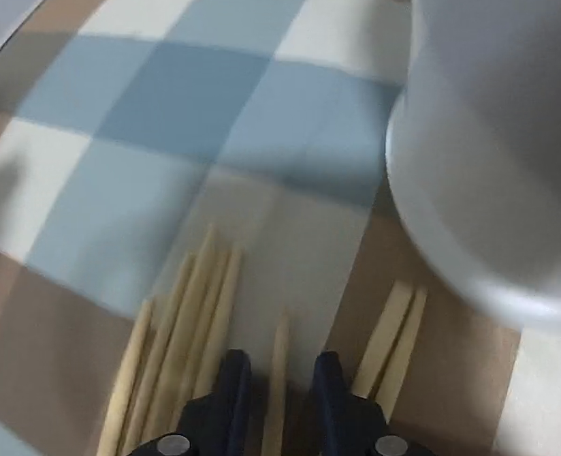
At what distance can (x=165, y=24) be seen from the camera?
200mm

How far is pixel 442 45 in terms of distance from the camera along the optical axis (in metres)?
0.071

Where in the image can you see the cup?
(547, 165)

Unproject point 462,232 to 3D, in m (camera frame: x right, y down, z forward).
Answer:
(0.045, 0.001, 0.098)

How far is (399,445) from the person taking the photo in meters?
0.076

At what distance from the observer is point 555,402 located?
0.360ft

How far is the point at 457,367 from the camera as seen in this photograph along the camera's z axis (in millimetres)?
120

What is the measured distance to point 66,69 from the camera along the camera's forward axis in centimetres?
19.6

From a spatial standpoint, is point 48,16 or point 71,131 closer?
point 71,131

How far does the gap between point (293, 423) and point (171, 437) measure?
0.054 metres

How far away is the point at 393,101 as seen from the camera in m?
0.164

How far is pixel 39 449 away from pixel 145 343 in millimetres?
61

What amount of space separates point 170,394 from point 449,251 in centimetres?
9.6

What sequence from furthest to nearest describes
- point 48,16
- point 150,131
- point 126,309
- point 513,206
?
point 48,16, point 150,131, point 126,309, point 513,206

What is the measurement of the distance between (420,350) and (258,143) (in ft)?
0.317

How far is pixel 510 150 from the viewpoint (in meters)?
0.066

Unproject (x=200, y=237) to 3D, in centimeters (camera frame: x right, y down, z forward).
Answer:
(-2.8, 0.3, 14.8)

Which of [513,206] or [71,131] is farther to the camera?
[71,131]
